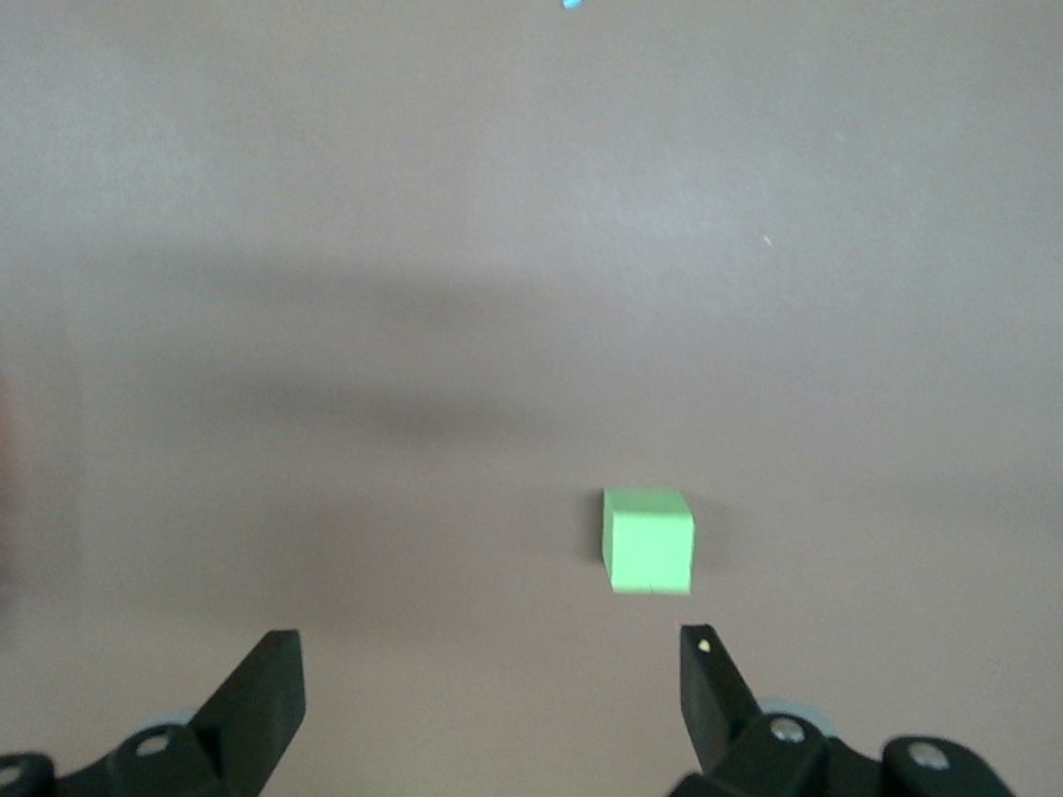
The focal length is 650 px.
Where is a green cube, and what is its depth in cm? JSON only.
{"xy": [648, 535], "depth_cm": 47.4}
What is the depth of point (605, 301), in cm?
49.2
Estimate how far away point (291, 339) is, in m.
0.506
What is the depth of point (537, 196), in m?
0.476
